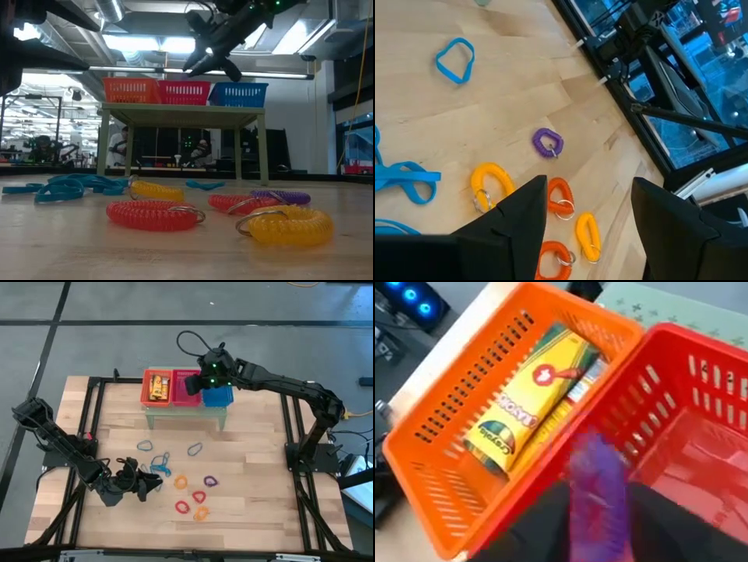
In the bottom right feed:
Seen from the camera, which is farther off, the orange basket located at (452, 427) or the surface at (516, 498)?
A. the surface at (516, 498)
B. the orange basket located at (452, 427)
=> B
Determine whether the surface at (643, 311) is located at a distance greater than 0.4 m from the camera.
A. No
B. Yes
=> A
